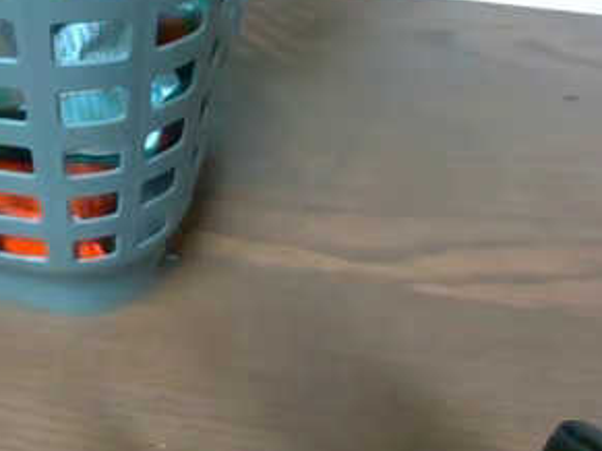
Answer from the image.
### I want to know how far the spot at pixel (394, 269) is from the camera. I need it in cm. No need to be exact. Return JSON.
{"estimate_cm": 34}

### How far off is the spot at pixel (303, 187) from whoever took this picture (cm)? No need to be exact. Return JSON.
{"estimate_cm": 38}

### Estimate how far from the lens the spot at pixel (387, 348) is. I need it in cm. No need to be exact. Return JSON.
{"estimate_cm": 30}

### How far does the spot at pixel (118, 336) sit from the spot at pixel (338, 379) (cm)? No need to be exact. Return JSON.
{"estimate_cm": 9}

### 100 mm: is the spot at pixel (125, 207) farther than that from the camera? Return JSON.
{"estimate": true}

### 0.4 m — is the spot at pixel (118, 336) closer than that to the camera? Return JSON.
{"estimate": true}

